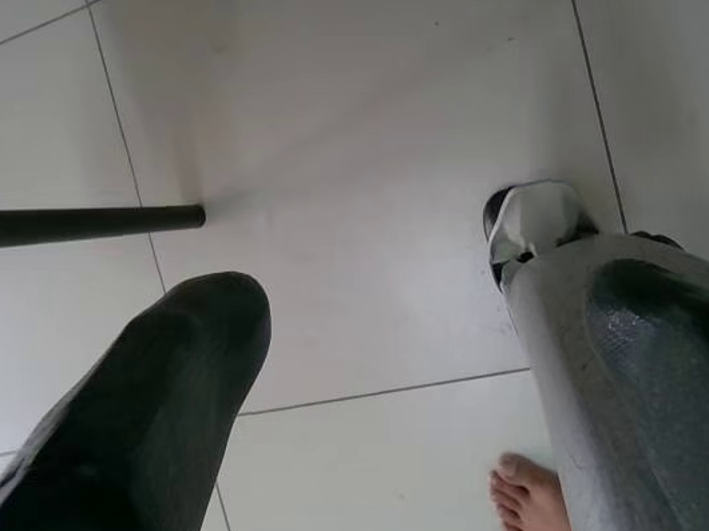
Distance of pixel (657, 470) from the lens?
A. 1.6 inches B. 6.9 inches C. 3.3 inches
C
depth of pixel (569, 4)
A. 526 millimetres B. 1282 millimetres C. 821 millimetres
A
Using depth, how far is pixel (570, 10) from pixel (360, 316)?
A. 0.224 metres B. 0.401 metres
B
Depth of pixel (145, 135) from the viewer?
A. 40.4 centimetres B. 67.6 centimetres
B
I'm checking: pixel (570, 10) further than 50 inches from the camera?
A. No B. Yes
A
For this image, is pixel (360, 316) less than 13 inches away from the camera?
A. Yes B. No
B
